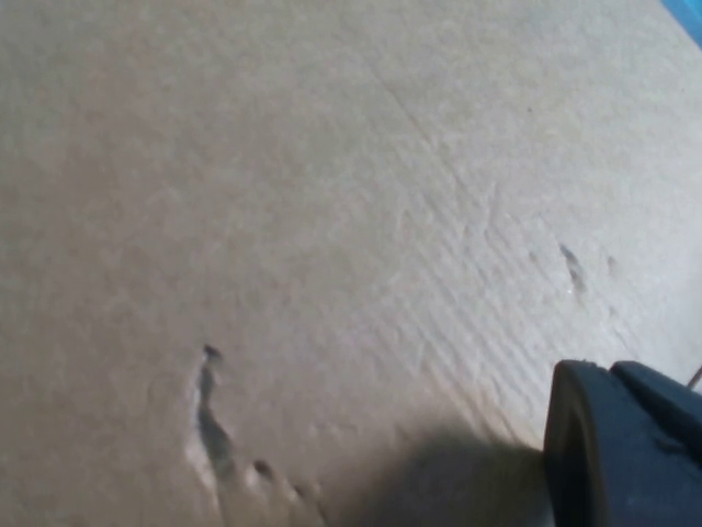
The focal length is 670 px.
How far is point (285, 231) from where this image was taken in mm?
108

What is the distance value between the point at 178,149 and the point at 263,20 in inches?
1.51

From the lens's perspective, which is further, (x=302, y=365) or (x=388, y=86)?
(x=388, y=86)

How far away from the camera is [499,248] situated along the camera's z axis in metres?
0.132

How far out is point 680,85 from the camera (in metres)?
0.205

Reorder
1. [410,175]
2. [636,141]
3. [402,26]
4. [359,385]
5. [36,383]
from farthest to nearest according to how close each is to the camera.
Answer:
[636,141] → [402,26] → [410,175] → [359,385] → [36,383]

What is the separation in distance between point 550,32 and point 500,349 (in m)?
0.102

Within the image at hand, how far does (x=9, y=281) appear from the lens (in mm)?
84

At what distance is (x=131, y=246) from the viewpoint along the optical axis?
0.094 meters

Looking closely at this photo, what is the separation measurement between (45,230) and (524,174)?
0.099m

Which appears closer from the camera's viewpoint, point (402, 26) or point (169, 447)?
point (169, 447)

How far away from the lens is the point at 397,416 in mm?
103

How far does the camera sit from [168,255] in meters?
0.096

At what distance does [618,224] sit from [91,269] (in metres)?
0.117

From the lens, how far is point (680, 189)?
0.177 m

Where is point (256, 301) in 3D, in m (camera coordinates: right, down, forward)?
(-0.015, 0.005, 0.099)

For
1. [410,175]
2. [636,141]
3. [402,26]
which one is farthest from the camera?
[636,141]

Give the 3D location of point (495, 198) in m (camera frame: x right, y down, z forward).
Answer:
(0.029, -0.015, 0.138)

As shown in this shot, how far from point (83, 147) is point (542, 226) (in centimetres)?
9.1

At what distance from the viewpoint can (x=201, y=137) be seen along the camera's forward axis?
10.8 cm

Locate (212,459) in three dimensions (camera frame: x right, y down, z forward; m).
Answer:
(-0.018, 0.024, 0.086)

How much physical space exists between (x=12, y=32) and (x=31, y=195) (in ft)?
0.093

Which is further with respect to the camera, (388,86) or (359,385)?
(388,86)
